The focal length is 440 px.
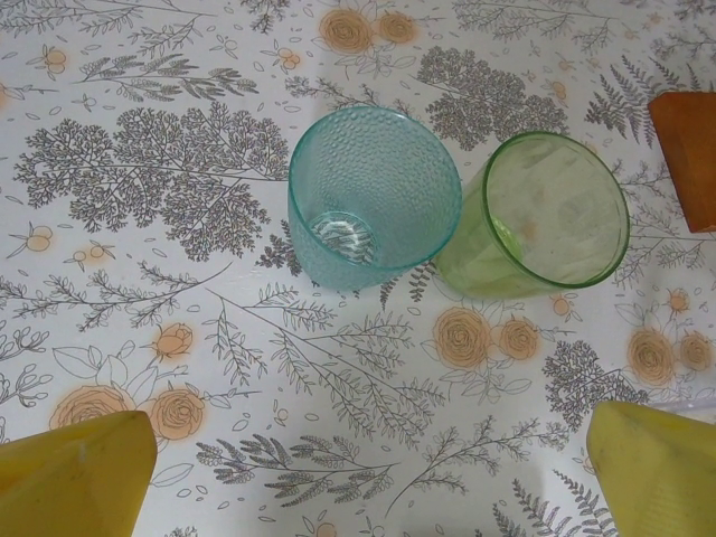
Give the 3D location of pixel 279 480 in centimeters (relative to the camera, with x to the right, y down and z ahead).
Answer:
(-4.5, 11.6, 23.8)

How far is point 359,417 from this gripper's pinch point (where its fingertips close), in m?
0.171

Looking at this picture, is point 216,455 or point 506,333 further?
point 506,333

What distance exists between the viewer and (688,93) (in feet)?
1.201

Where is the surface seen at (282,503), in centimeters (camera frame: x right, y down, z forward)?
(-4.3, 12.8, 23.5)

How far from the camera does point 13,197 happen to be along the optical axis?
0.244 m

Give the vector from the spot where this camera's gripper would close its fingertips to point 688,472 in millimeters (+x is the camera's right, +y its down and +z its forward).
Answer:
(48, -3, -28)

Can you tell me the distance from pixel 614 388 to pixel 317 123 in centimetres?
26.7

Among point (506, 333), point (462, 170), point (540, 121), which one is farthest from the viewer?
point (540, 121)

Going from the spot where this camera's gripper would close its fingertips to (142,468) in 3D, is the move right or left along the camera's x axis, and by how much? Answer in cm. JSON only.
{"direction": "left", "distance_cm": 4.8}

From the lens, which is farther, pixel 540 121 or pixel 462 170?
pixel 540 121

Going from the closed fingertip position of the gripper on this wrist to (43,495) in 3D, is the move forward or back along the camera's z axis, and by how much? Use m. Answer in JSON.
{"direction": "back", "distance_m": 0.029}

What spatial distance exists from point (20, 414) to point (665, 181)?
47.0 cm

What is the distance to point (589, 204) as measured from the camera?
240 mm

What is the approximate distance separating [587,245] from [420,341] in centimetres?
11.2

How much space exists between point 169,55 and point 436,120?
0.190m

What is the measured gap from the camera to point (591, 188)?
23.5 centimetres

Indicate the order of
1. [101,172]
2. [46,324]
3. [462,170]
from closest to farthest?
[46,324] < [101,172] < [462,170]

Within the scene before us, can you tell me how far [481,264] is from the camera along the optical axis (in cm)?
22.5

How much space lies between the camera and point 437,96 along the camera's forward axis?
0.328 m

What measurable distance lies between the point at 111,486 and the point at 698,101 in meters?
0.475

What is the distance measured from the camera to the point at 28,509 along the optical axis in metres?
0.062

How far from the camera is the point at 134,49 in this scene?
0.283 meters

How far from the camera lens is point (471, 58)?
13.58 inches

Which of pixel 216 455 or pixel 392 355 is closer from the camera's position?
pixel 216 455

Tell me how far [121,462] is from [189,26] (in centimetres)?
30.4

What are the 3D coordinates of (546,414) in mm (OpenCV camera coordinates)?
(120, 95, 283)
